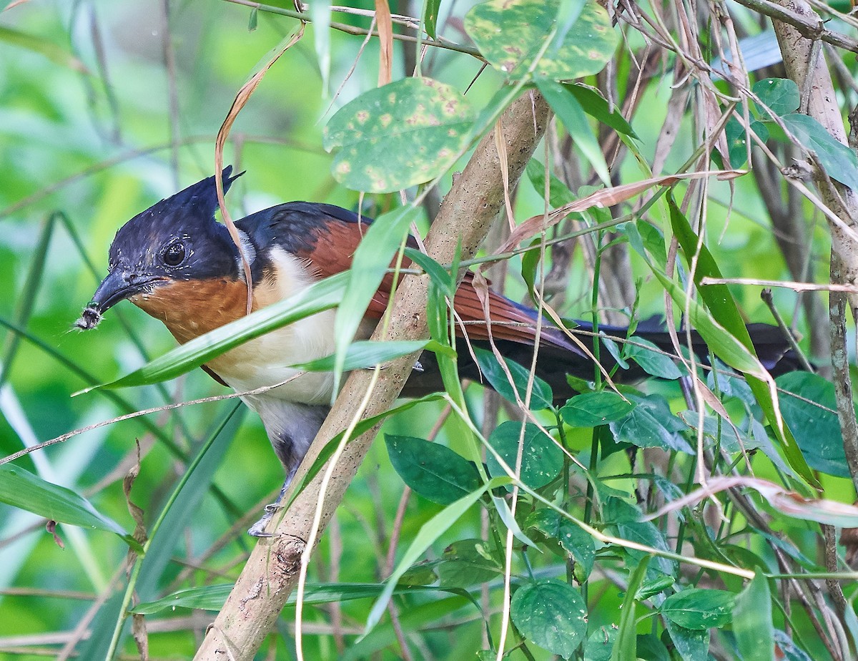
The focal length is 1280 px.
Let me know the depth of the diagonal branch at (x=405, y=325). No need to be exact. 54 centimetres
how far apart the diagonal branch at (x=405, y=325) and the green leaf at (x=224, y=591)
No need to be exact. 15 centimetres
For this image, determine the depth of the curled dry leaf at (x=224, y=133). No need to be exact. 51 centimetres
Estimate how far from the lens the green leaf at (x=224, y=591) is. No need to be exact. 58 centimetres
